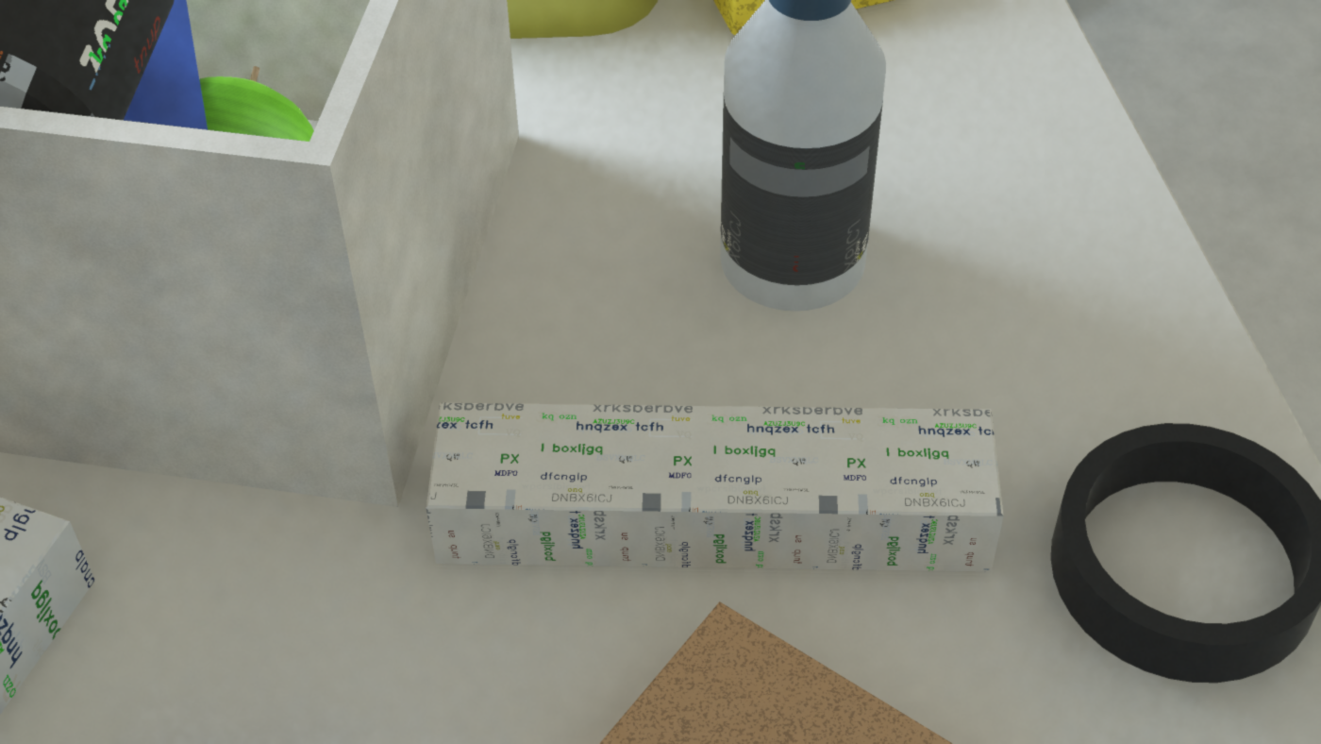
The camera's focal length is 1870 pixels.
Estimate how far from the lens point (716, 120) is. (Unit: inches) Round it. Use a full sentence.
Point (716, 120) sits 32 inches from the camera.
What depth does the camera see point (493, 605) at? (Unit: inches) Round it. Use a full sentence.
The camera is separated from point (493, 605) by 26 inches.
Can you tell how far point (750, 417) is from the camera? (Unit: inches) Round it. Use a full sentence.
As far as I can tell, point (750, 417) is 26 inches from the camera.
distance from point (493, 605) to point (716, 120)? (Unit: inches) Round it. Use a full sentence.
Going straight from point (493, 605) to point (716, 120) covers 10 inches.
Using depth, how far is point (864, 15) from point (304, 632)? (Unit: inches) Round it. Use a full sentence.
Taking depth into account, point (864, 15) and point (304, 632) are 15 inches apart.
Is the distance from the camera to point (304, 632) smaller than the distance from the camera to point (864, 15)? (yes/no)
yes
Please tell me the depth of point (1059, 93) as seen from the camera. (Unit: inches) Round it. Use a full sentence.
Seen from the camera, point (1059, 93) lies at a depth of 32 inches.
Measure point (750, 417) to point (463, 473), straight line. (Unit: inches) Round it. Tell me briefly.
Straight-line distance, point (750, 417) to point (463, 473): 4 inches.
